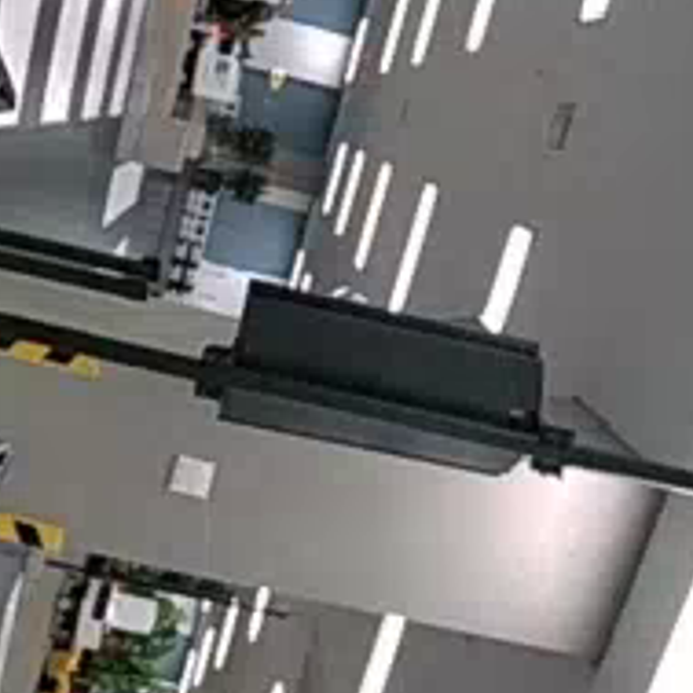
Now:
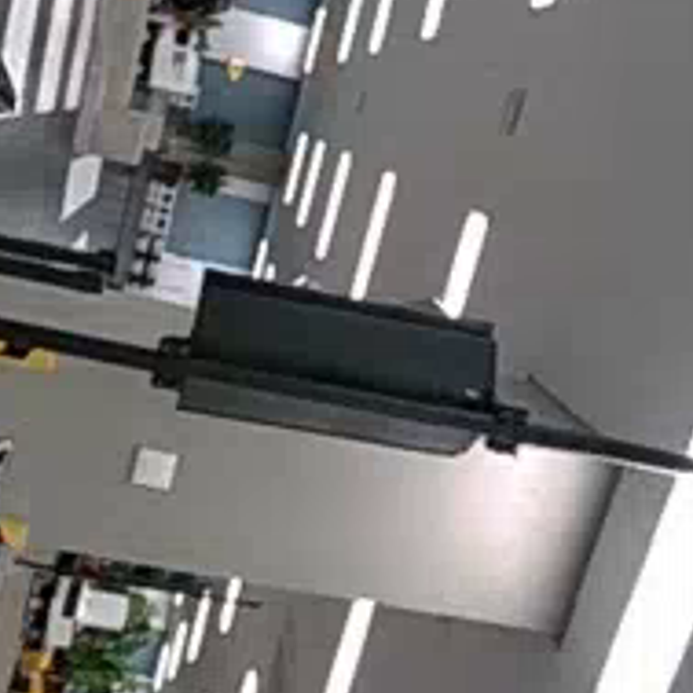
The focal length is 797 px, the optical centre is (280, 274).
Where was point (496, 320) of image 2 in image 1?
[538, 339]
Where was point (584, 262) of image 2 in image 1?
[631, 280]
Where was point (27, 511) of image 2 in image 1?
[62, 514]
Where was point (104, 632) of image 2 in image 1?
[131, 635]
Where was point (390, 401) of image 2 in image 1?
[434, 418]
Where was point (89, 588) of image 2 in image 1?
[118, 591]
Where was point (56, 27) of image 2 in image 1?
[103, 34]
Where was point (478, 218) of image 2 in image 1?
[521, 233]
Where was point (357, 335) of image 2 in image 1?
[401, 350]
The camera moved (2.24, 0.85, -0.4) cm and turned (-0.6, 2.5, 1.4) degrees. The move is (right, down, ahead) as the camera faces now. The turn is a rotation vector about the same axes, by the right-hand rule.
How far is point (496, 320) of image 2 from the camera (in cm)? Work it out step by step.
Same point in image 1: (538, 339)
Lens distortion: small
With the camera's turn undone = (538, 339) rotated by (0.6, -2.5, -1.4) degrees = (501, 324)
Parallax in x = 501 - 496 = 5 px, too small to triangulate
Depth by eye ≈ 382.0 cm
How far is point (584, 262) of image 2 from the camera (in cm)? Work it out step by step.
Same point in image 1: (631, 280)
Lens distortion: small
With the camera's turn undone = (631, 280) rotated by (0.6, -2.5, -1.4) degrees = (590, 264)
Parallax in x = 590 - 584 = 6 px, too small to triangulate
Depth by eye ≈ 311.7 cm
